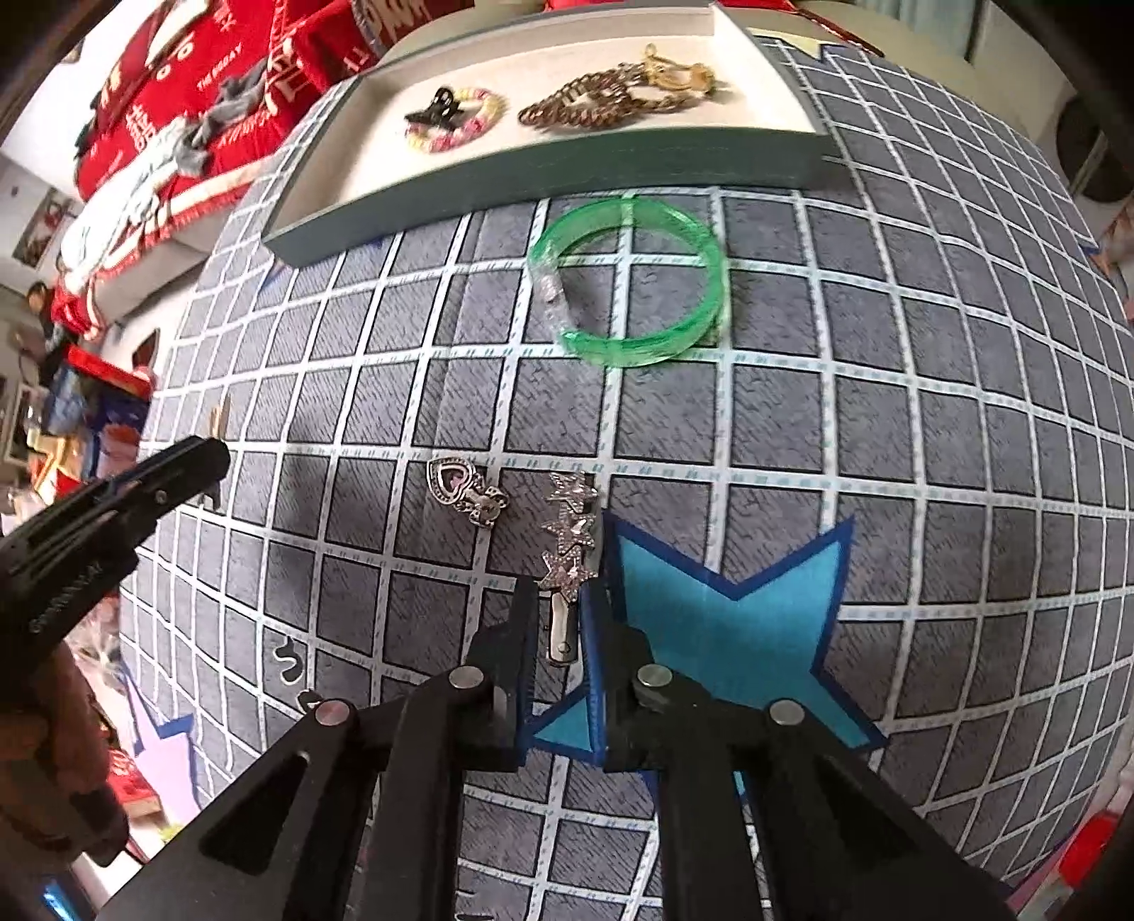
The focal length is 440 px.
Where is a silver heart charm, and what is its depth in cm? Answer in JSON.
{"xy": [465, 489], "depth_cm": 15.5}
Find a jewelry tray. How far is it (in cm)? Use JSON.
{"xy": [538, 185], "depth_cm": 16.4}
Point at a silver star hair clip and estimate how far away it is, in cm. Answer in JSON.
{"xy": [567, 542], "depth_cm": 14.2}
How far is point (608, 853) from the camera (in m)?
0.121
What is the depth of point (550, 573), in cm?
13.9
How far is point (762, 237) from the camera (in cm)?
14.5
